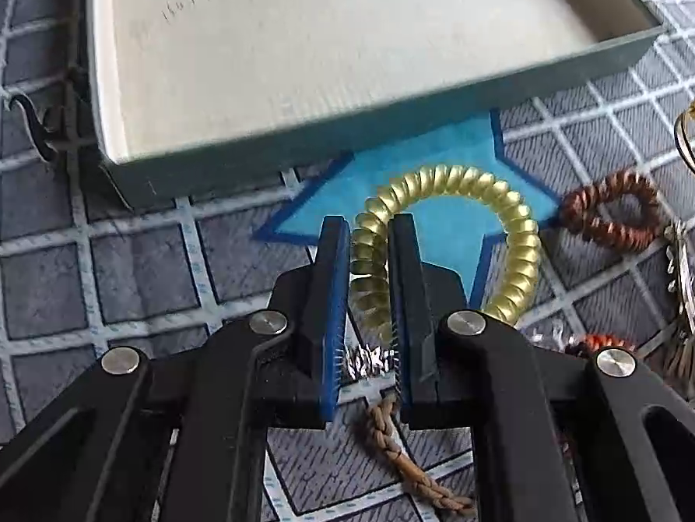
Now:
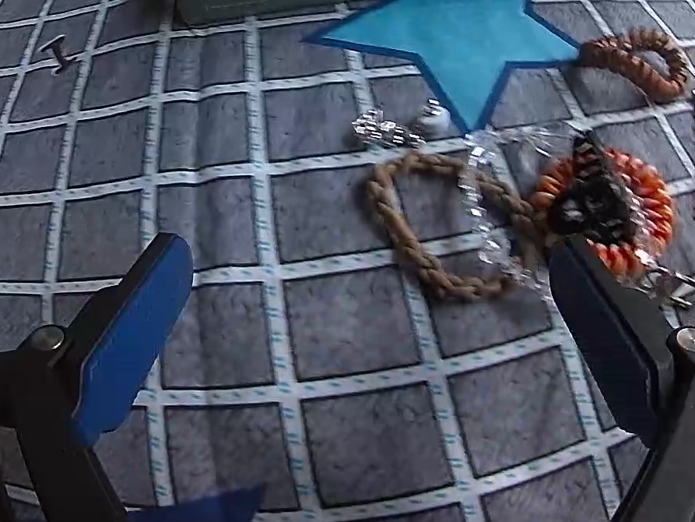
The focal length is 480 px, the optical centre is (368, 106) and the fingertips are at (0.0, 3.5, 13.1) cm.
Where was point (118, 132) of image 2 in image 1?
[65, 374]
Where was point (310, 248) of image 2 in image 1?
[323, 497]
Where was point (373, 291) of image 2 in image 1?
out of view
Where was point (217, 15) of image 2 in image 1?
[145, 203]
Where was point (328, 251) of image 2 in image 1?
[340, 497]
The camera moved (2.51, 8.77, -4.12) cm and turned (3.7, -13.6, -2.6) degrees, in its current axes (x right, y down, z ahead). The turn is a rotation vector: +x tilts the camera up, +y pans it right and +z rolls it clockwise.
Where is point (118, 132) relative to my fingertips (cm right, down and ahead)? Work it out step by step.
Match in image 1: (65, 374)
Lens distortion: too large to triangulate
Estimated depth ≈ 17.9 cm
Right of the camera ≈ -10.3 cm
Down from the camera ≈ 1.1 cm
Offset = (right, down, depth) − fingertips = (-10.3, 1.1, 17.9) − (0.0, 3.5, 13.1) = (-10.3, -2.4, 4.8) cm
If I closed now, would that point be between the fingertips? no
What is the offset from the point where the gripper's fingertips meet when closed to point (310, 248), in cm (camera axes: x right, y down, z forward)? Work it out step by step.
Match in image 1: (323, 497)
Lens distortion: too large to triangulate
Estimated depth ≈ 15.1 cm
Right of the camera ≈ -1.9 cm
Down from the camera ≈ 4.6 cm
Offset = (right, down, depth) − fingertips = (-1.9, 4.6, 15.1) − (0.0, 3.5, 13.1) = (-1.9, 1.1, 2.0) cm
If I closed now, would that point be between the fingertips? no
